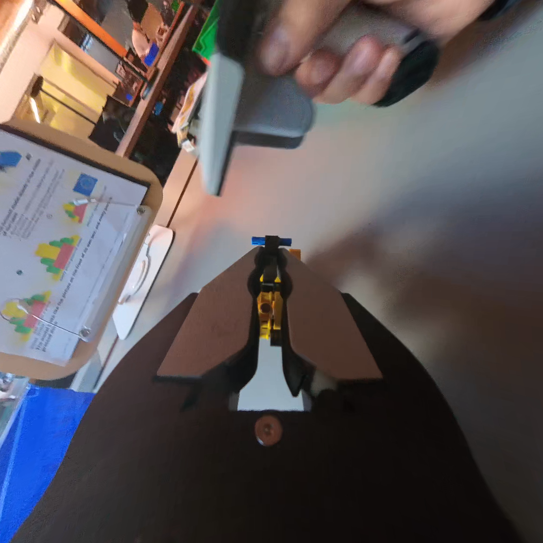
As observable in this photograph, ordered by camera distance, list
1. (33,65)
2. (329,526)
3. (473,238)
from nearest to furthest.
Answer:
1. (329,526)
2. (473,238)
3. (33,65)

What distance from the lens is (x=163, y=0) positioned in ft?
12.664

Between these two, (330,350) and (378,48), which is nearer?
(330,350)

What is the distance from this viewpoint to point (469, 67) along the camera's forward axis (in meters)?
0.154

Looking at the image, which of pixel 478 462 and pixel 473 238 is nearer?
pixel 478 462

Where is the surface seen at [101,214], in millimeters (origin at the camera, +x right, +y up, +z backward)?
(-256, 87, -344)

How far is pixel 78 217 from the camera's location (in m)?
0.337

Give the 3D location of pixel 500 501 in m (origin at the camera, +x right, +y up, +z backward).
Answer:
(0.089, -0.089, -0.088)

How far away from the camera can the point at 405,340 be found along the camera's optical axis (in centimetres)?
12.7

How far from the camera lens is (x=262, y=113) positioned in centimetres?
12.3

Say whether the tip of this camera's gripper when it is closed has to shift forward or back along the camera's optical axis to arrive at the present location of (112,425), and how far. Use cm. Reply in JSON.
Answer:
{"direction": "back", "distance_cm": 9.8}

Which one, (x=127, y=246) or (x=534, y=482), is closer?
(x=534, y=482)

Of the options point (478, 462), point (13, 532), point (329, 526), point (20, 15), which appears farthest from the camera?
point (20, 15)

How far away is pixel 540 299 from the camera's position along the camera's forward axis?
9.9cm

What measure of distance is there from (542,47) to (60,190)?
1.662 feet

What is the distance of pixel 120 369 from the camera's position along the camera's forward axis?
0.065 m

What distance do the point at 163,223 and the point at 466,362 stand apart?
1.762 ft

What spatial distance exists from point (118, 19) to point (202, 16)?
2.762m

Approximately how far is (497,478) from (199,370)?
125 millimetres

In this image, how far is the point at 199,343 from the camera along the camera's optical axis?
0.241 ft

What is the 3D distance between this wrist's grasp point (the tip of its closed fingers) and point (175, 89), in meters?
2.049

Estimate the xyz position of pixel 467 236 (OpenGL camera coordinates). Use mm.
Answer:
(106, 19, -124)

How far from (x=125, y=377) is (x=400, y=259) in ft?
0.492

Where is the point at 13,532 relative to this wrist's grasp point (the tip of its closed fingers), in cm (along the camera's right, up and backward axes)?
(-19.7, -21.4, -2.1)

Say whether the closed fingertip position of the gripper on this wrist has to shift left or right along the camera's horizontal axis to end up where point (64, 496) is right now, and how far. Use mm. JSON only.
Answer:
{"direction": "left", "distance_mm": 39}

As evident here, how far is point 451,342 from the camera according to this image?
4.48 inches
